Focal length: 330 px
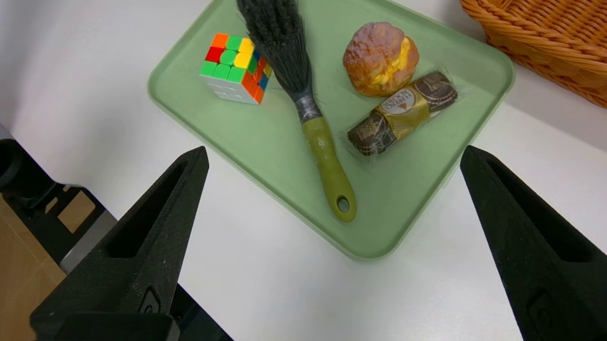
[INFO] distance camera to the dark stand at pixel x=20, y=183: 523 millimetres
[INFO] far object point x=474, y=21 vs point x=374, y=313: point x=474, y=21
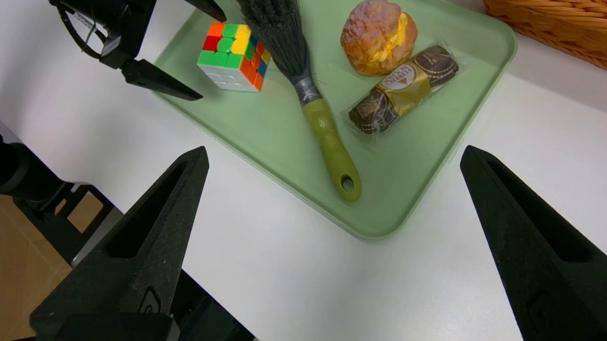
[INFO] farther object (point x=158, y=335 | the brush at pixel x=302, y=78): the brush at pixel x=302, y=78
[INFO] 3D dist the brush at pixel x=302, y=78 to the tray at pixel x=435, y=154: 159 millimetres
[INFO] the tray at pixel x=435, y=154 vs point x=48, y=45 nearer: the tray at pixel x=435, y=154
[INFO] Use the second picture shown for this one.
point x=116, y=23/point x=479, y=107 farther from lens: point x=479, y=107
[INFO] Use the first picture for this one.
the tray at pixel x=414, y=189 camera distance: 337 millimetres
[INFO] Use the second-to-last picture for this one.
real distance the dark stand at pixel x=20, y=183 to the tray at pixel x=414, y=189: 591 millimetres
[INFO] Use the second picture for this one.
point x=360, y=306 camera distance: 313 millimetres
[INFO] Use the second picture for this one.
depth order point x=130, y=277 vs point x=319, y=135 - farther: point x=319, y=135
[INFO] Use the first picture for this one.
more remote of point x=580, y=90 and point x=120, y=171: point x=120, y=171
